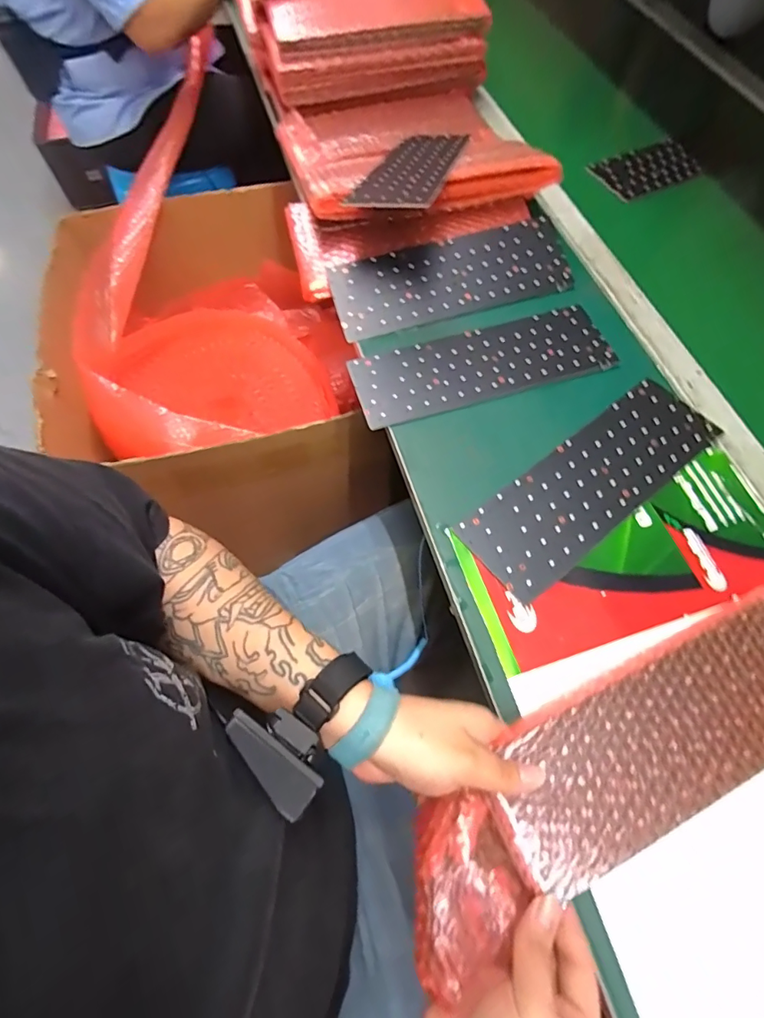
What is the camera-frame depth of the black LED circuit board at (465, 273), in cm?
56.2
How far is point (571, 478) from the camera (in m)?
0.45
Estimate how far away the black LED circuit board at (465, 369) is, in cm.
52.2
